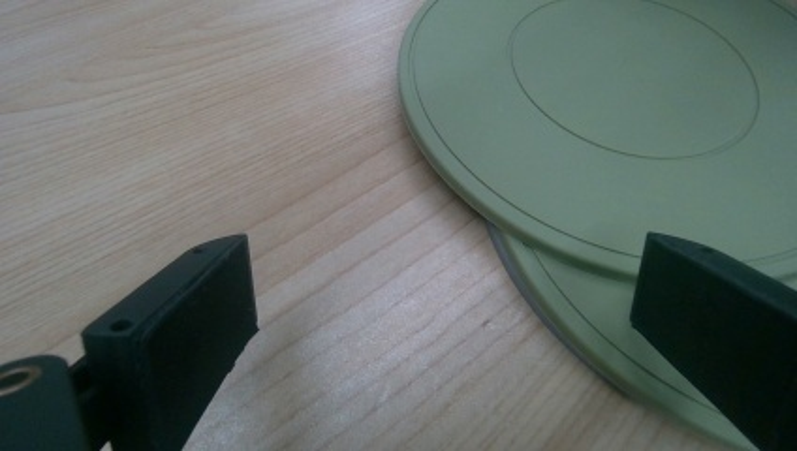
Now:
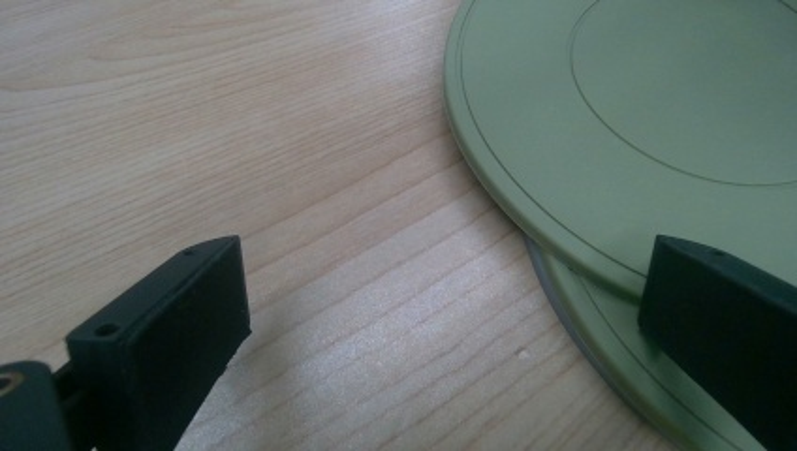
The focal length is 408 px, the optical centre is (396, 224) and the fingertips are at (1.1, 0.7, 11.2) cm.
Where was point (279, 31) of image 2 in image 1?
[249, 47]
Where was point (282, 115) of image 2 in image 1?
[257, 125]
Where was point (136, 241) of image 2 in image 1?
[123, 248]
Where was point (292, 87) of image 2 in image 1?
[265, 98]
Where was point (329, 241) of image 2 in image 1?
[307, 237]
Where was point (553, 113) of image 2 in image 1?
[503, 110]
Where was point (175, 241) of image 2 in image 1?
[162, 246]
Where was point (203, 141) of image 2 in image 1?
[183, 153]
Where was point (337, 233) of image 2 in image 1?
[314, 229]
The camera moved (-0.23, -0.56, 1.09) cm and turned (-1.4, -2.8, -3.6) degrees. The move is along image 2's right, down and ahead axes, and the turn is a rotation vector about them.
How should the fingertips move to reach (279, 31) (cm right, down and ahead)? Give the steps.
Same point in image 1: (249, 47)
Lens distortion: small
Without the rotation = (249, 47) rotated by (1.4, 2.8, 3.6) degrees = (281, 30)
Disparity in x = 281 - 279 = 2 px, too small to triangulate
Depth by eye: about 15.8 cm
Right of the camera = (x - centre x) * depth / focal length = (279 - 396) * 15.8 / 408 = -4.5 cm
Down from the camera = (y - centre y) * depth / focal length = (31 - 224) * 15.8 / 408 = -7.5 cm
Offset = (right, down, depth) - fingertips = (-4.5, -7.5, 15.8) - (1.1, 0.7, 11.2) = (-5.6, -8.2, 4.6) cm
Between the fingers? no
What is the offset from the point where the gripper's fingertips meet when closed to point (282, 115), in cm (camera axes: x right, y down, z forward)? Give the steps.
Same point in image 1: (257, 125)
Lens distortion: small
Without the rotation = (257, 125) rotated by (1.4, 2.8, 3.6) degrees = (285, 108)
Disparity in y = 108 - 115 = -7 px, too small to triangulate
Depth by eye: about 13.9 cm
Right of the camera = (x - centre x) * depth / focal length = (282 - 396) * 13.9 / 408 = -3.9 cm
Down from the camera = (y - centre y) * depth / focal length = (115 - 224) * 13.9 / 408 = -3.7 cm
Offset = (right, down, depth) - fingertips = (-3.9, -3.7, 13.9) - (1.1, 0.7, 11.2) = (-5.0, -4.4, 2.7) cm
Between the fingers? no
